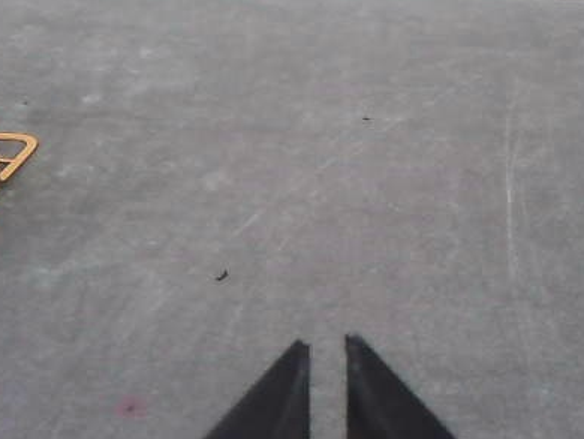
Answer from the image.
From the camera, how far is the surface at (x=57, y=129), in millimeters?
Estimated at 428 millimeters.
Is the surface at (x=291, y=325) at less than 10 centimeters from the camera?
No.
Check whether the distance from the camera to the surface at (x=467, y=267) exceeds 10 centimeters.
Yes.
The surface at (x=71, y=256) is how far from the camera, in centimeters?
32.6 centimeters.
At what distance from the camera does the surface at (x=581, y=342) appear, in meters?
0.284 meters.
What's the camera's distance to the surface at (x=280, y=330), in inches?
About 11.4 inches from the camera.
